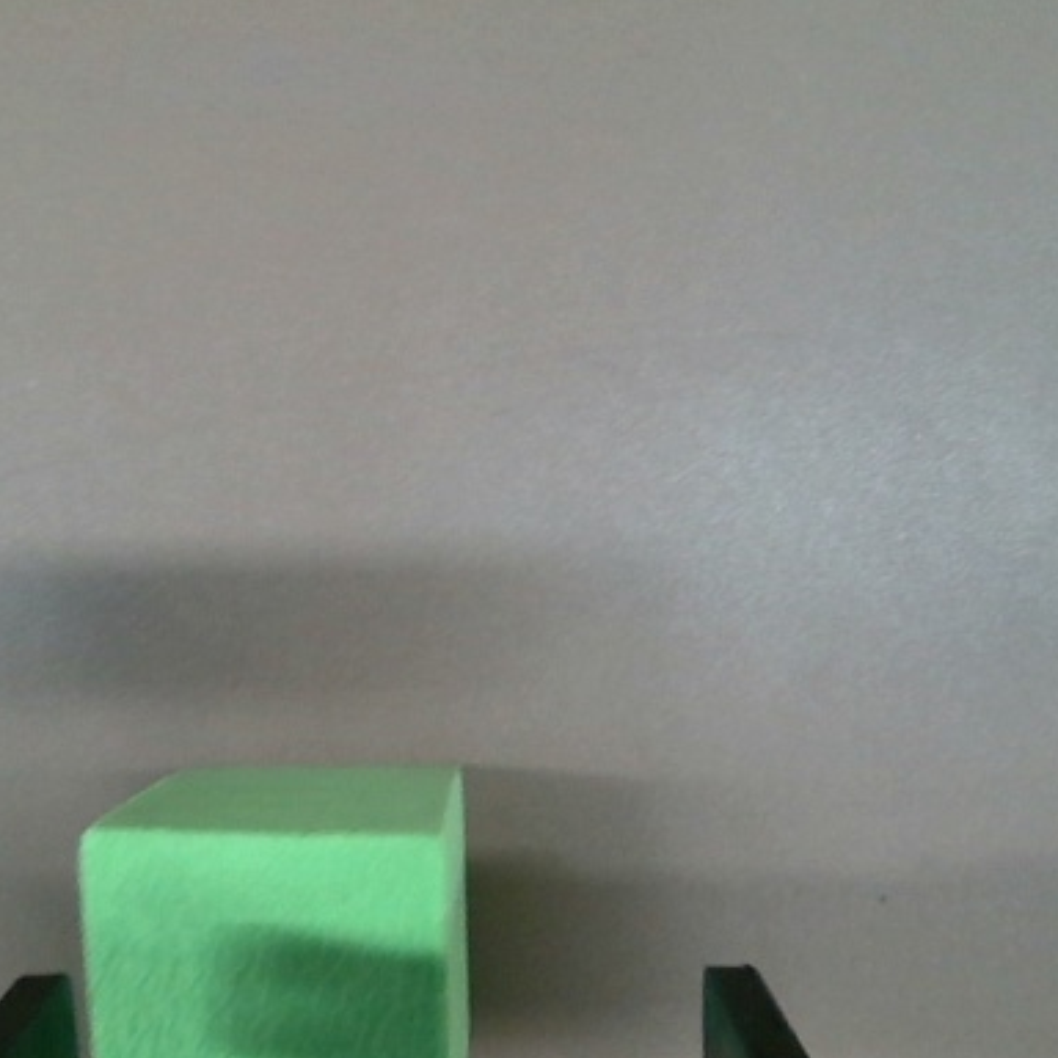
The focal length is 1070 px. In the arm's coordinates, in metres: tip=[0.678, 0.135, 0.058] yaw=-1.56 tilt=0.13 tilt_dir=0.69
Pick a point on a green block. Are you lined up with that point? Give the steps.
Green block: pixel (276, 965)
Spot straight below the gripper: (397, 976)
Offset right in the image ≈ -0.019 m
Offset up in the image ≈ 0.001 m
Image right, in the arm's axes = (cos(yaw), sin(yaw)) = (cos(-1.56), sin(-1.56)) = (0.011, -1.000)
Image up, in the arm's axes = (-sin(yaw), cos(yaw)) = (1.000, 0.011)
Move = offset right * image right + offset up * image up = -0.019 * (0.011, -1.000) + 0.001 * (1.000, 0.011) = (0.001, 0.019) m
New position = tip + move = (0.678, 0.135) + (0.001, 0.019) = (0.679, 0.154) m
Length of the move = sqrt(0.001^2 + 0.019^2) = 0.019 m
Lined up (within 0.02 m)? 0.019 < 0.02, so yes
